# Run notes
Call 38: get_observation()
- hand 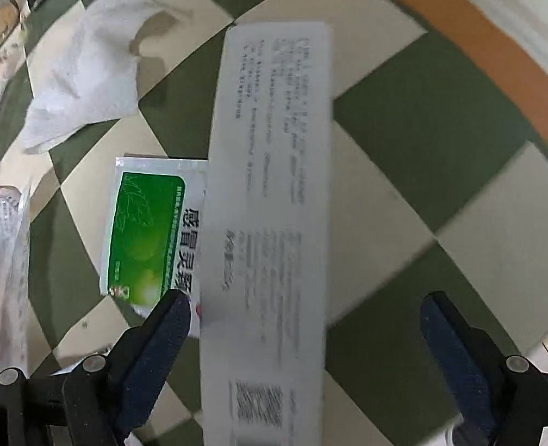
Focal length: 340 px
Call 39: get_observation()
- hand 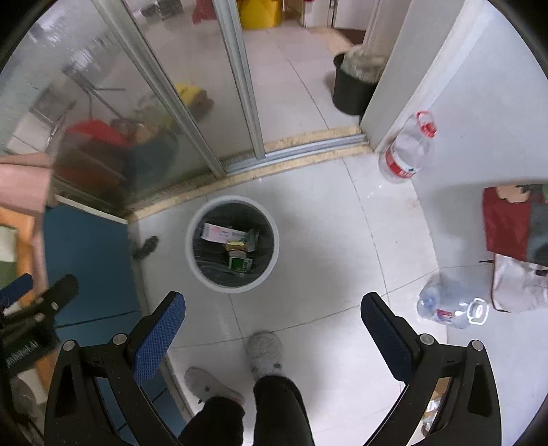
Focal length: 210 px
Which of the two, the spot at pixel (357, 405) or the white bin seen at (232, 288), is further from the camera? the spot at pixel (357, 405)
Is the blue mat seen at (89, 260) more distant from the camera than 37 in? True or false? false
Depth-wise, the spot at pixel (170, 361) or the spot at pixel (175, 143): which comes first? the spot at pixel (175, 143)
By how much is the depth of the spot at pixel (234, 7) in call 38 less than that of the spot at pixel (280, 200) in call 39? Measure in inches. 25.9 in
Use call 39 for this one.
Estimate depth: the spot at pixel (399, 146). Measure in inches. about 25.9 in
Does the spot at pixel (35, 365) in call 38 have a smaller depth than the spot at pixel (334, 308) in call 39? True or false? true
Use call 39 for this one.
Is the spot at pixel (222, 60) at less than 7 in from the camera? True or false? false
